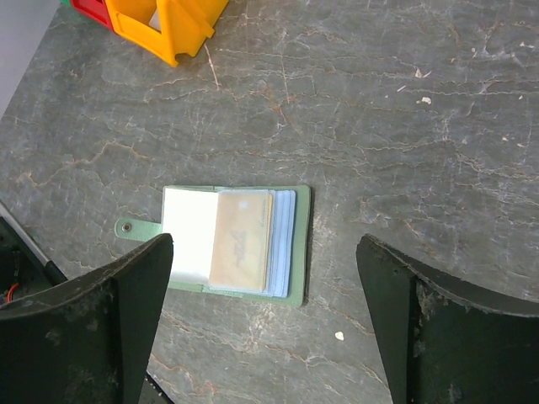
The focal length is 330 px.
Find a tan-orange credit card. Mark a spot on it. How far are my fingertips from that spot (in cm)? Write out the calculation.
Where the fingertips would meet: pixel (263, 242), depth ≈ 14.9 cm
Tan-orange credit card: pixel (244, 210), depth ≈ 30.0 cm
Forward = object depth − fingertip depth = 30.0 − 14.9 = 15.1 cm
Right of the fingertips ≈ -1.9 cm
Down from the fingertips ≈ -1.1 cm
Distance = √(forward² + right² + down²) = √(15.1² + (-1.9)² + (-1.1)²) = 15.3 cm
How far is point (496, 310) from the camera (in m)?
0.064
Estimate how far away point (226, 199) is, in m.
0.311
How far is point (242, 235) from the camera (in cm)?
29.6
